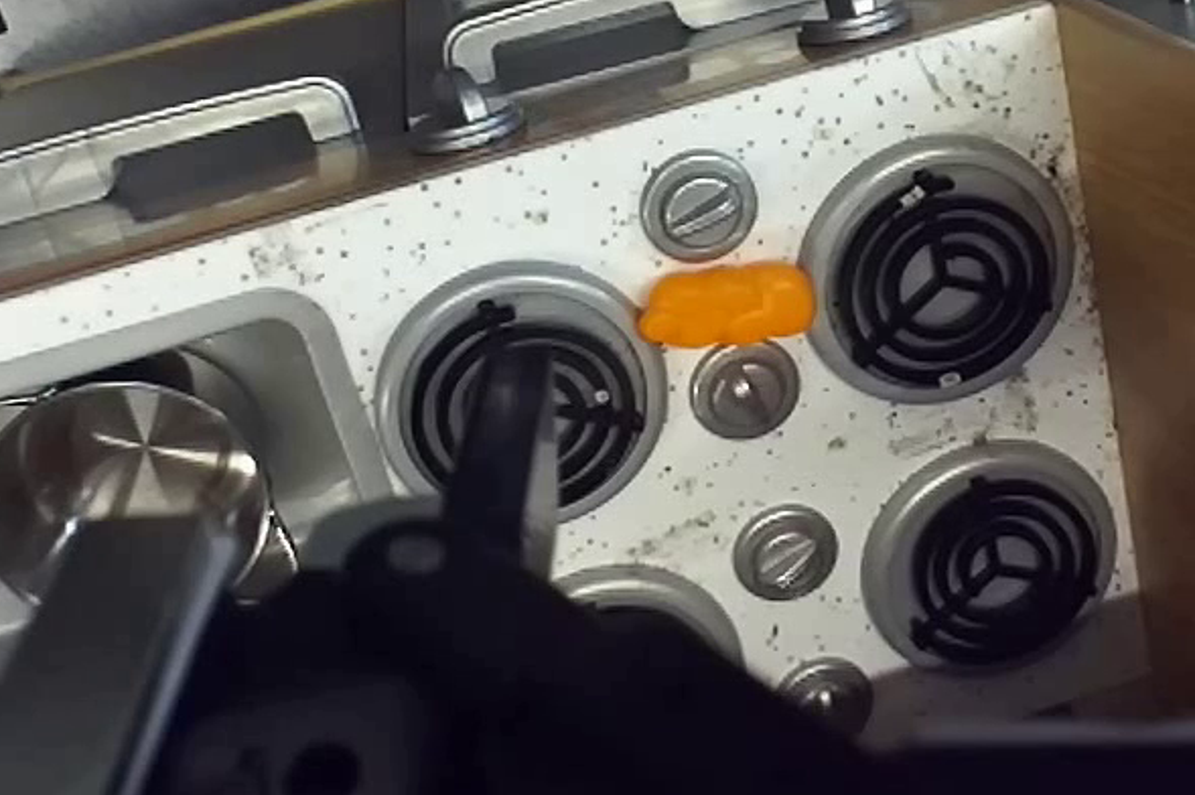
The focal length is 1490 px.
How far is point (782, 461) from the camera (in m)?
0.71
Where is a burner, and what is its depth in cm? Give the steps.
Location: (934, 242)
Edge pixels: (923, 141), (956, 399)
Span in the image = √((956 - 923)² + (399 - 141)²) = 260 px
Physical span ≈ 12.0 cm
Distance = focal length · physical span / span in the image = 1490 · 12.0 / 260 = 68.8 cm
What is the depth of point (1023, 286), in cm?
67.2
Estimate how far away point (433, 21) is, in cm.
84.1
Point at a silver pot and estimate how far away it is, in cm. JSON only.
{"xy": [122, 445], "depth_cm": 68.1}
